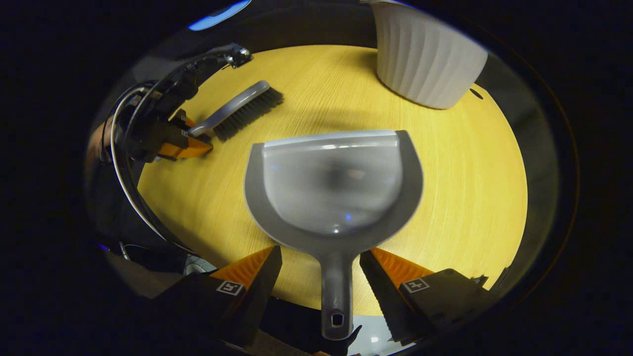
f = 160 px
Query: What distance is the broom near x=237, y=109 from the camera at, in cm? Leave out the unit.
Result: 18.9
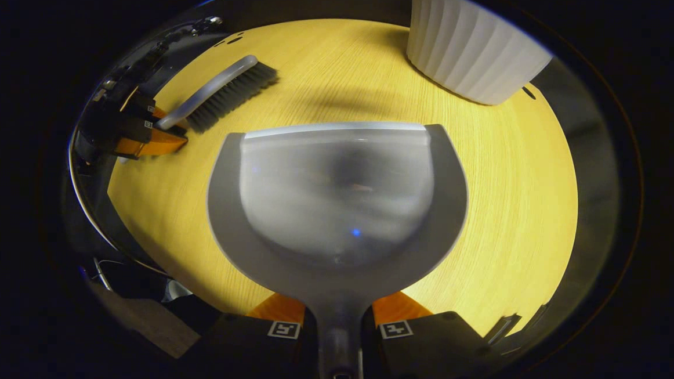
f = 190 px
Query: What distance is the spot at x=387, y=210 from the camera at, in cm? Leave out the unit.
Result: 14.8
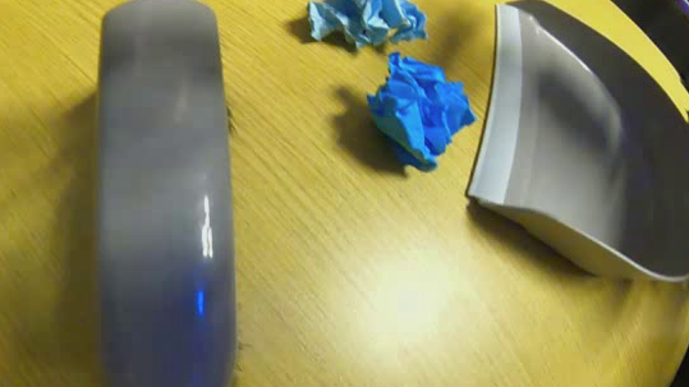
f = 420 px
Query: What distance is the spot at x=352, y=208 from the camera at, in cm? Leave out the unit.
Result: 17.3
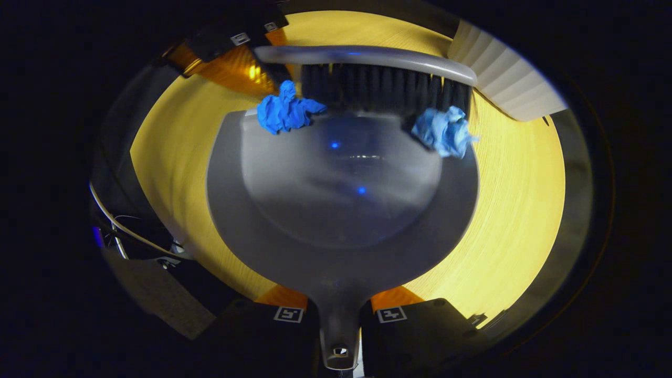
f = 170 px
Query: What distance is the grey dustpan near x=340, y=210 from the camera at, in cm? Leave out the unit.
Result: 13.7
